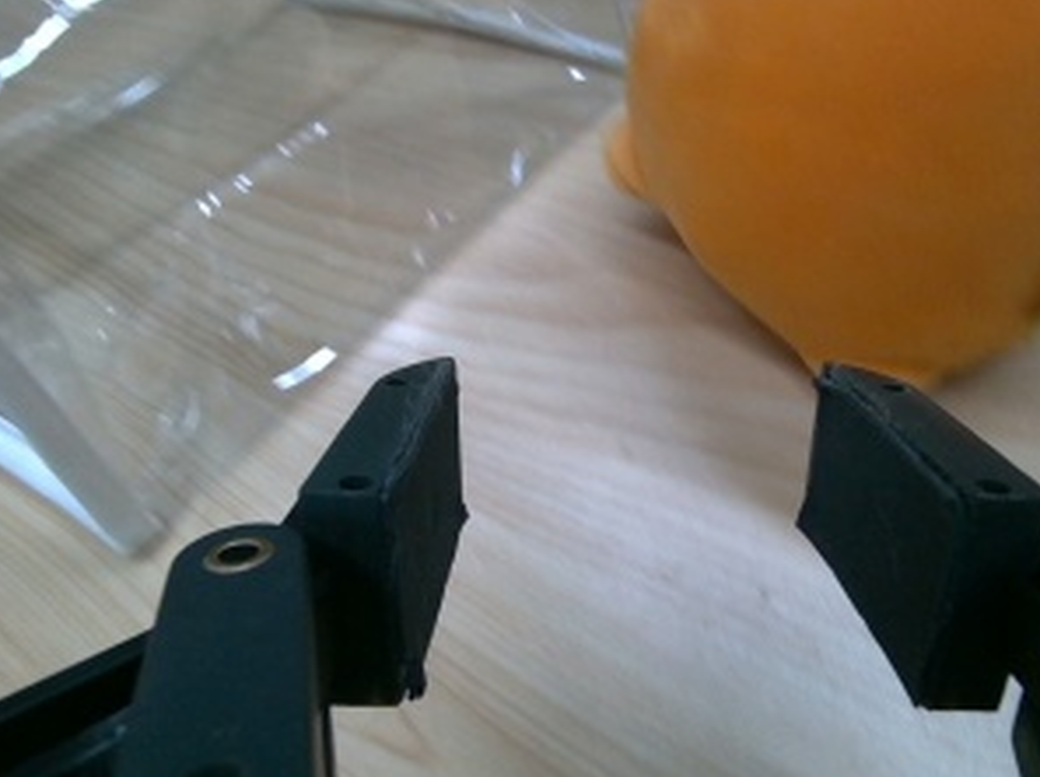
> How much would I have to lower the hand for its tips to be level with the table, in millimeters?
Around 62 millimeters.
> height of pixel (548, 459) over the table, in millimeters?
Around 0 millimeters.
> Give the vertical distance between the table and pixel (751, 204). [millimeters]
Around 51 millimeters.
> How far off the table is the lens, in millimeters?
Around 154 millimeters.
